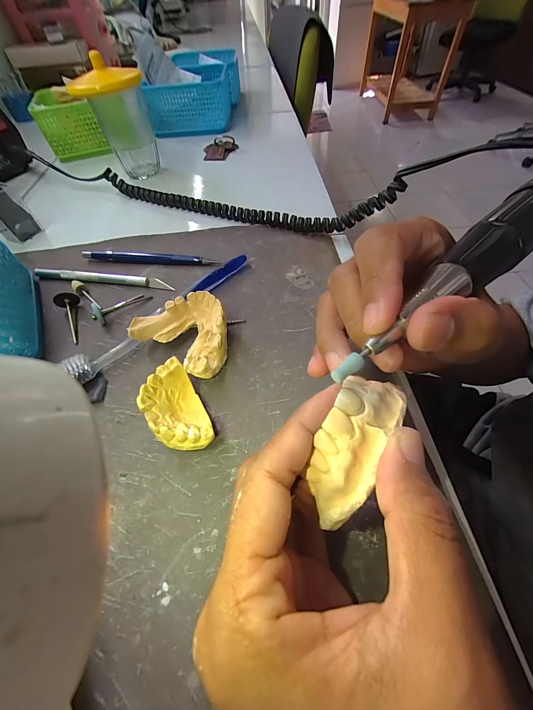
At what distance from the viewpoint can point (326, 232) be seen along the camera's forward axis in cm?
27.6

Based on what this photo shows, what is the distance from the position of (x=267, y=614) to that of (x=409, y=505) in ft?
0.16

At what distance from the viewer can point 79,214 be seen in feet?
1.55

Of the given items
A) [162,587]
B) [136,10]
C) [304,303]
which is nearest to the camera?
[162,587]

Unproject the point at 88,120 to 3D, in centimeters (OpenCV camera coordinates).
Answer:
(-25.9, -34.2, 40.5)

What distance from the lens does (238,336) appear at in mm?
212

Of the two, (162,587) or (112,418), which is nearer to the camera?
(162,587)

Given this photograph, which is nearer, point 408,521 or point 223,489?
point 408,521

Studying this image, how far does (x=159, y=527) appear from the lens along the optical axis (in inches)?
5.62

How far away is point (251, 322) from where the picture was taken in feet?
0.72

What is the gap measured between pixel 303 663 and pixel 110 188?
18.12 inches

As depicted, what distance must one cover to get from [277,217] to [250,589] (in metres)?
0.30

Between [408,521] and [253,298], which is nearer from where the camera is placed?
[408,521]

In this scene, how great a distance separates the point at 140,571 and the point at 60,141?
564 millimetres

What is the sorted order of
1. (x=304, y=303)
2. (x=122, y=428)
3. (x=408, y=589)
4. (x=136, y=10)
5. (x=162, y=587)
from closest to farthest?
(x=408, y=589) < (x=162, y=587) < (x=122, y=428) < (x=304, y=303) < (x=136, y=10)

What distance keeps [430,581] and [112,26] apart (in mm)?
1399

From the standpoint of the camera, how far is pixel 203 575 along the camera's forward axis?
0.428 ft

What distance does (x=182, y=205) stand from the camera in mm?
325

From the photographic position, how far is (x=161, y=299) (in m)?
0.24

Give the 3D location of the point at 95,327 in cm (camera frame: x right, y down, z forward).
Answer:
(-13.9, -2.2, 22.7)

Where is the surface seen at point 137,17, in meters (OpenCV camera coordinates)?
(-0.451, -1.180, 0.974)

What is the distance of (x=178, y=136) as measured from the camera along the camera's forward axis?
46.1 centimetres

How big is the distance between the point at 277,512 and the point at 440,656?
46 mm
